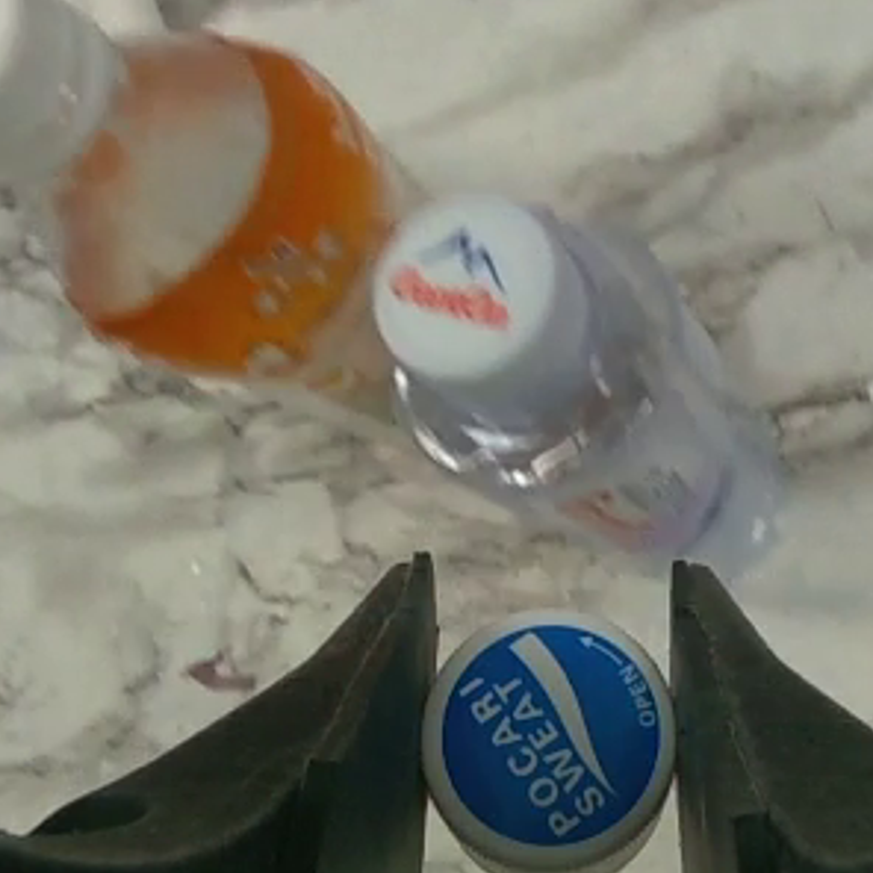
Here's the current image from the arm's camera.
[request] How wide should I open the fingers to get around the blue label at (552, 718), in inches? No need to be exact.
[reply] 1
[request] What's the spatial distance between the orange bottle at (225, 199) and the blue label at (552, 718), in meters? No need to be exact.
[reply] 0.12
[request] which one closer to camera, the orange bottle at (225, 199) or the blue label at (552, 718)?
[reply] blue label
